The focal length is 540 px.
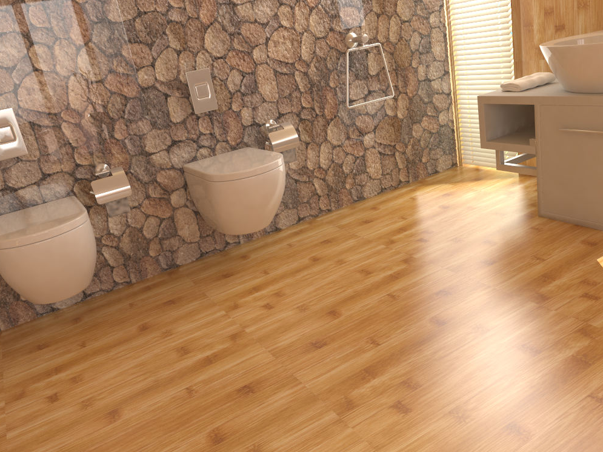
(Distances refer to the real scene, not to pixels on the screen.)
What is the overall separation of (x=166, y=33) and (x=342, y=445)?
1.96 m

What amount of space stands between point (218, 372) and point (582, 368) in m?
1.11

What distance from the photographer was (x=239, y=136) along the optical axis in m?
2.76

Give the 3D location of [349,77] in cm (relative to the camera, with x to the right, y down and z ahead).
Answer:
(27, -83, 302)

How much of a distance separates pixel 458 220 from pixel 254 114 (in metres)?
1.17

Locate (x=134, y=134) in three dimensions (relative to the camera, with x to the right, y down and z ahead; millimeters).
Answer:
(-779, -425, 2501)

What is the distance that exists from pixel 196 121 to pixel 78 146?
56cm

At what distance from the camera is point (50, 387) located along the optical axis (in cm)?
190

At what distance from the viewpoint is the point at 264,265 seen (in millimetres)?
2592

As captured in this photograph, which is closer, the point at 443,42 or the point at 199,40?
the point at 199,40

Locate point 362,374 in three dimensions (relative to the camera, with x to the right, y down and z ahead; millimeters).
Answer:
(188, 456, 1656)

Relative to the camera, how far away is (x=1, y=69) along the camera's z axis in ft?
7.18

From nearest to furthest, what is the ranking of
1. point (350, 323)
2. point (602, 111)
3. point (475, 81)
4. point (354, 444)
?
point (354, 444), point (350, 323), point (602, 111), point (475, 81)

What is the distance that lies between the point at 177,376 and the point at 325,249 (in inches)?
41.8

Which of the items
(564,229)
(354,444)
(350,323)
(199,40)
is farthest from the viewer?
(199,40)

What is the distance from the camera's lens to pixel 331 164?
3075 mm

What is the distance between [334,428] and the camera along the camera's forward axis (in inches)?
57.2

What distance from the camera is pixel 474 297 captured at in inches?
77.3

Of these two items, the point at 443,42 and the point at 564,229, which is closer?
the point at 564,229

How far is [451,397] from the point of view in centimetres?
149

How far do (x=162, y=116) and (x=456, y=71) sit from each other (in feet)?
6.24

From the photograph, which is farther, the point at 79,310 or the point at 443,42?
the point at 443,42

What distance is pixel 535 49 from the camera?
9.36 ft
